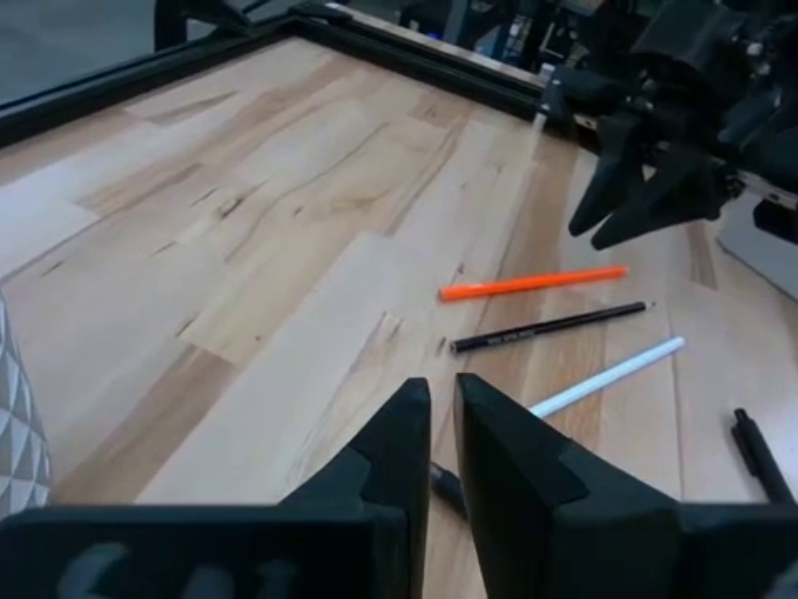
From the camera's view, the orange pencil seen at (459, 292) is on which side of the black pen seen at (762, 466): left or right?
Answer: left
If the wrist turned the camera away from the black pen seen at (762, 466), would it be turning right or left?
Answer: left
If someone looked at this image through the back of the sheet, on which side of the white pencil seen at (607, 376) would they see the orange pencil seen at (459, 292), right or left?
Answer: right
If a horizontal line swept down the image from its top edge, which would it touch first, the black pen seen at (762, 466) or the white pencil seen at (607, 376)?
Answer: the white pencil
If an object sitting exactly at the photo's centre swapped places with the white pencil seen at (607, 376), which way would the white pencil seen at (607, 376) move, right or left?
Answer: left
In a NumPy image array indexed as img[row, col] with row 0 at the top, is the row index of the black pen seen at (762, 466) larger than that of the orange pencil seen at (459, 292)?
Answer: yes
